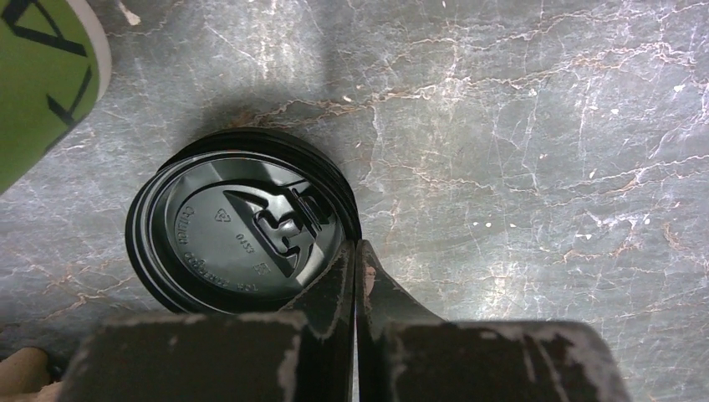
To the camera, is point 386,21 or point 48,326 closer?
point 386,21

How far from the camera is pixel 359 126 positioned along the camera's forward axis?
0.525 feet

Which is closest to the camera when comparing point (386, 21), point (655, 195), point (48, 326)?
point (386, 21)

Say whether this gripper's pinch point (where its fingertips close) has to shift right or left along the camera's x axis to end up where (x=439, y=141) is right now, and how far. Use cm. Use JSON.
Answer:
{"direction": "right", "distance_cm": 3.8}

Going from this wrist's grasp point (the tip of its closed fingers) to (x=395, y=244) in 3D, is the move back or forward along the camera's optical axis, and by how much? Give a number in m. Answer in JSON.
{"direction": "forward", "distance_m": 0.051}

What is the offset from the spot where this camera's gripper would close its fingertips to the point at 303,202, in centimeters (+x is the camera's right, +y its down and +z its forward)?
(-2.2, -1.9, 0.1)

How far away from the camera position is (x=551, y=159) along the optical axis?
17.3 centimetres

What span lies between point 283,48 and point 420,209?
0.328 feet

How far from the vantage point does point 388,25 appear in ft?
0.450

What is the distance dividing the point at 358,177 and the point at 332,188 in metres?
0.033

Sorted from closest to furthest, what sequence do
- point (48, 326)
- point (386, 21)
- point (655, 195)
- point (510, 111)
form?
point (386, 21), point (510, 111), point (655, 195), point (48, 326)

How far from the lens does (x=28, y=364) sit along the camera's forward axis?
23.1 cm

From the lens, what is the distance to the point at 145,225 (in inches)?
5.82

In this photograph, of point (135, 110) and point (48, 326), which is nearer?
point (135, 110)

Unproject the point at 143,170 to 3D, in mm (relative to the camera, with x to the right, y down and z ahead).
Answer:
(-102, -15, 168)

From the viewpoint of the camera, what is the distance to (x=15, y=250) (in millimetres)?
192

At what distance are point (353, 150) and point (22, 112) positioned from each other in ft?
0.368

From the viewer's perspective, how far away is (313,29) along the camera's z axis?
0.449 feet

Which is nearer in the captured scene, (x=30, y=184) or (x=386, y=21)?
(x=386, y=21)

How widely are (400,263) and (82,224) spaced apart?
170 millimetres

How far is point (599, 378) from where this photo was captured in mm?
30

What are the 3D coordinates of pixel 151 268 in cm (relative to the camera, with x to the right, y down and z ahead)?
(-9.0, 2.9, 15.5)

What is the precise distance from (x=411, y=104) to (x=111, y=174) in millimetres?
143

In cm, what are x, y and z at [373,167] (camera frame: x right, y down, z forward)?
(0.6, -1.7, 17.2)

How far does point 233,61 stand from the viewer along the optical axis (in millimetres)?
142

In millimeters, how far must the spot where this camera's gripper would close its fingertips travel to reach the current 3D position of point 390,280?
51

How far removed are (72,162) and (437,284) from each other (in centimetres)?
20.0
